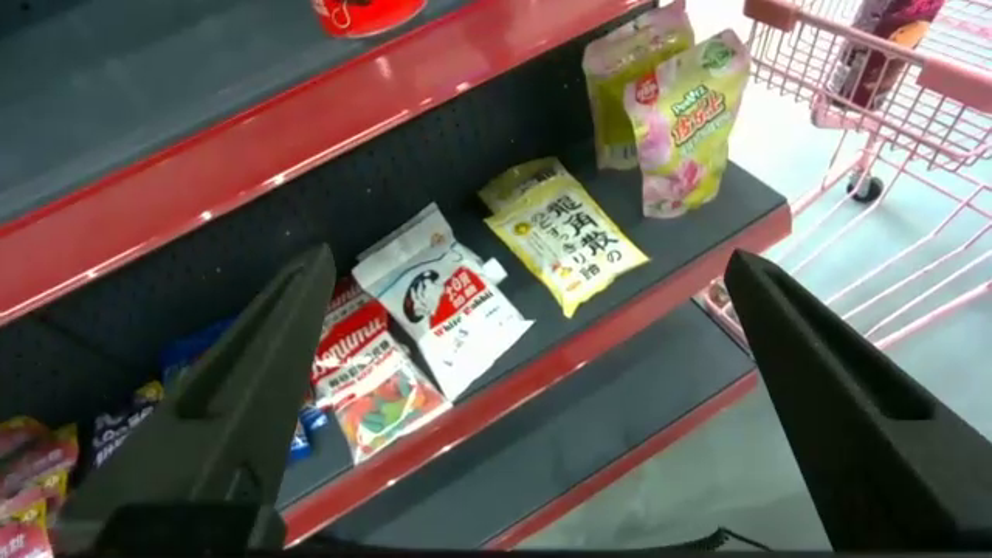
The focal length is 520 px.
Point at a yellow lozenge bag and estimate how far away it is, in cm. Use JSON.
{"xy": [684, 99], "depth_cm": 60.1}
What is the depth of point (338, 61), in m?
0.268
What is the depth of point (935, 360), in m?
1.026
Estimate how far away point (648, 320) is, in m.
0.670
